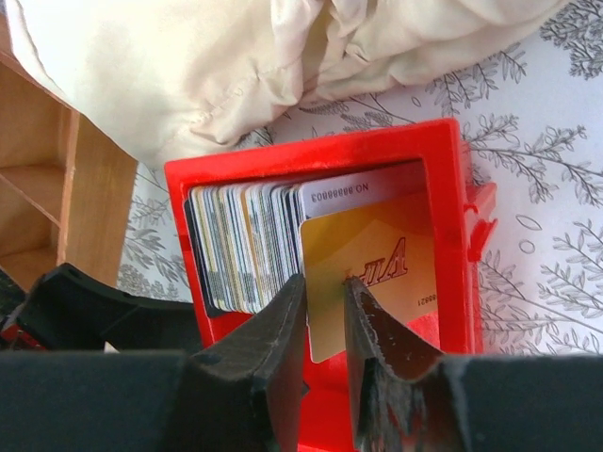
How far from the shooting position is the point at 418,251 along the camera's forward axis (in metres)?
0.159

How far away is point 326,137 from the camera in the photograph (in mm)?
135

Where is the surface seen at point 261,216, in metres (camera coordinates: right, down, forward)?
(-0.015, -0.004, 0.154)

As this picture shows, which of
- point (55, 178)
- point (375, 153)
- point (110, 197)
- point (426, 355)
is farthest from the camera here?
point (55, 178)

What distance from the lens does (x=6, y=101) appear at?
11.59 inches

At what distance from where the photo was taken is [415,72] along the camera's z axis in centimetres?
17.5

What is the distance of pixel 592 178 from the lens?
0.521ft

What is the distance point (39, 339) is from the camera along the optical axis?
7.79 inches

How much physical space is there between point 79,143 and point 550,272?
269 mm

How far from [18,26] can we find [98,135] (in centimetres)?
6.6

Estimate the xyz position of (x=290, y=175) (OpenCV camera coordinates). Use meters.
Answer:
(-0.004, -0.019, 0.151)

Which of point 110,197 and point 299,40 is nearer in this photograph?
point 299,40

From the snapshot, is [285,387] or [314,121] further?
[314,121]

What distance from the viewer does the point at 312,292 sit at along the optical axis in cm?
13.7

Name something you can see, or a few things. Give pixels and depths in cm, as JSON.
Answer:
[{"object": "beige cloth", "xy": [208, 66], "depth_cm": 20.5}, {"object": "gold card", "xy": [378, 265], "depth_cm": 15.0}, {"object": "red bin", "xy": [301, 155], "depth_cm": 13.9}, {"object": "brown compartment tray", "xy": [28, 152], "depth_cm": 32.4}]

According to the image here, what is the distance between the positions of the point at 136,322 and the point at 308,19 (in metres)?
0.187

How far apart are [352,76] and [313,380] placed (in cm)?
18.6

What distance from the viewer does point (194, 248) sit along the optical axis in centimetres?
17.4
